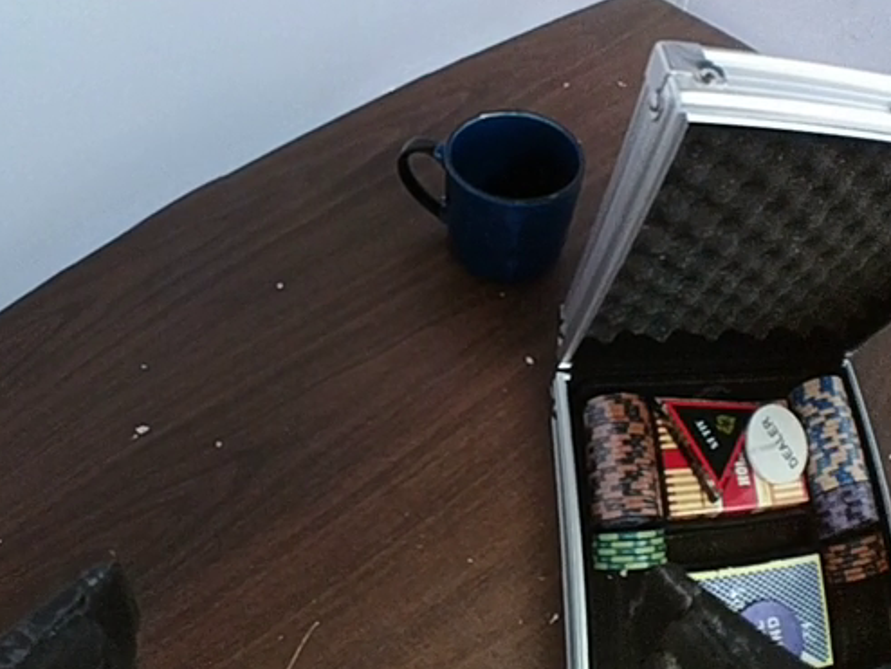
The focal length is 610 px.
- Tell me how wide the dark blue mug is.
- About 10.1 cm.
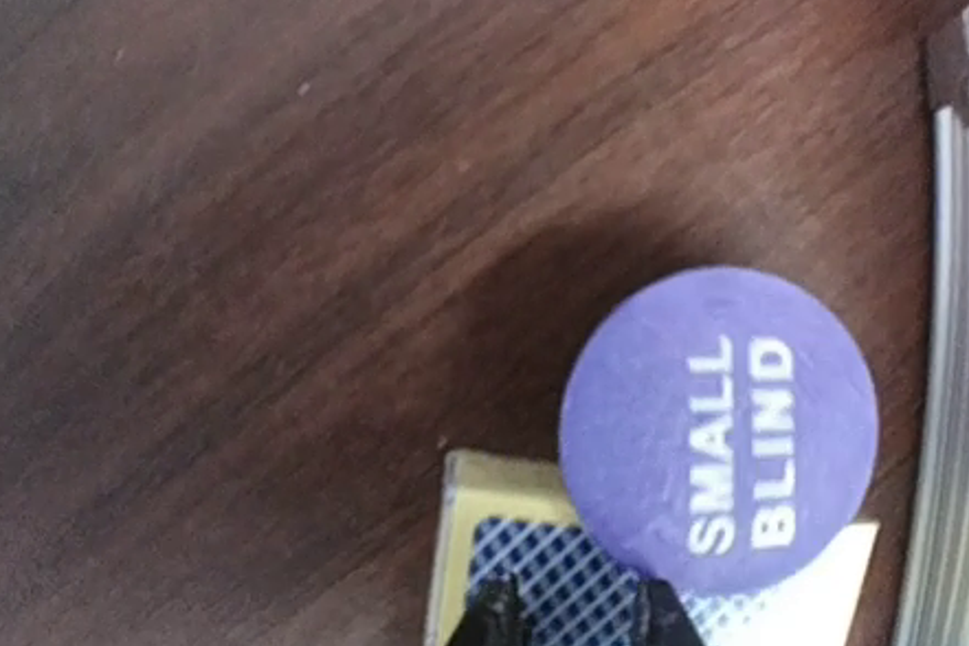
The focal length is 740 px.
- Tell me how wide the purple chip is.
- About 4.2 cm.
